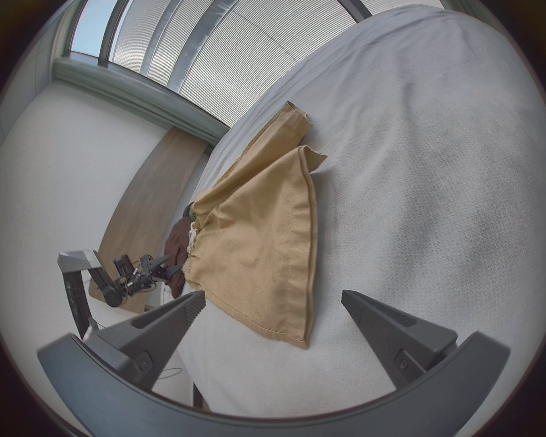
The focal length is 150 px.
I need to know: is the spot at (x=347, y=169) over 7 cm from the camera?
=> yes
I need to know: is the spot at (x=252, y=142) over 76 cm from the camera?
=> no
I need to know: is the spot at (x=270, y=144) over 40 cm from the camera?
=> no
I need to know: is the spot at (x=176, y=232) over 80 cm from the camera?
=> no
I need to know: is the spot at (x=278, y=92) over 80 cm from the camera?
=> no
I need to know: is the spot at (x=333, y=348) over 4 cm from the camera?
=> yes
